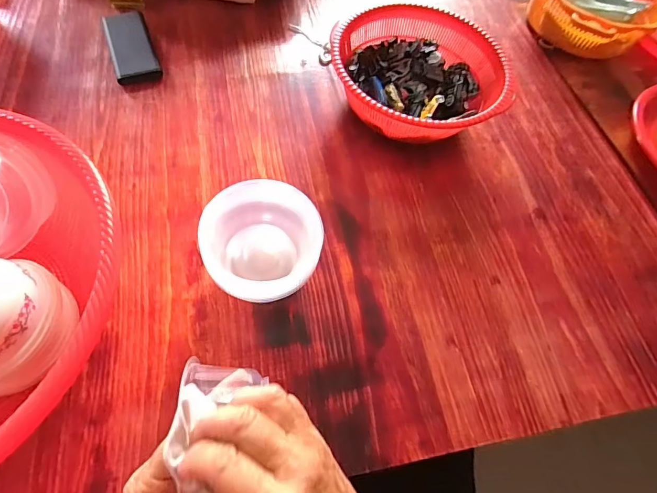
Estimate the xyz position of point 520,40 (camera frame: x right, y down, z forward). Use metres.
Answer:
(0.332, -0.360, 0.720)

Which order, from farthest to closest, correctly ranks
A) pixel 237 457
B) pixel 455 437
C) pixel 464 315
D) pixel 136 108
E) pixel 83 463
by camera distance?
pixel 136 108 → pixel 464 315 → pixel 455 437 → pixel 83 463 → pixel 237 457

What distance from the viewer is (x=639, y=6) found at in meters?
0.68

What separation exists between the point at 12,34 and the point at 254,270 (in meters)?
0.55

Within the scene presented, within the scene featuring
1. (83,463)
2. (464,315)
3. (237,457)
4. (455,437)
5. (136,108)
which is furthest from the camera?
(136,108)

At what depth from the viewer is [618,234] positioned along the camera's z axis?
56.5cm

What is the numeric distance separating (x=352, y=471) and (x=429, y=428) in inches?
3.33

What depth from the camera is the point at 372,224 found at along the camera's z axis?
519 millimetres

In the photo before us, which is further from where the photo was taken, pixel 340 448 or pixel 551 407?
pixel 551 407

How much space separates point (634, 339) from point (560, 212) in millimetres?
166

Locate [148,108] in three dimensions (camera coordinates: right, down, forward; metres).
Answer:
(-0.252, -0.193, 0.550)

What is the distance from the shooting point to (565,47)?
0.71 m

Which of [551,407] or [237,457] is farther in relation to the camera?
[551,407]

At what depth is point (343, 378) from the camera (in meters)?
0.43

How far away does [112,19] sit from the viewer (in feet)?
1.98

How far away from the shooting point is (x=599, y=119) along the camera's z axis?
2.194 ft

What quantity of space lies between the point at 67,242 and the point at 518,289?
523 mm

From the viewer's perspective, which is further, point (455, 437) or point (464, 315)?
point (464, 315)

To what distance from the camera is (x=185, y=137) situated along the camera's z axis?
538 millimetres

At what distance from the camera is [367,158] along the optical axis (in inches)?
22.13

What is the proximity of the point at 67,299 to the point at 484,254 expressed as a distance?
46.0 cm

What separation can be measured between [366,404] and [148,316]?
238mm

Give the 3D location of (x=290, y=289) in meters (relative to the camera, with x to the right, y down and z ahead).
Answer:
(-0.038, 0.040, 0.401)
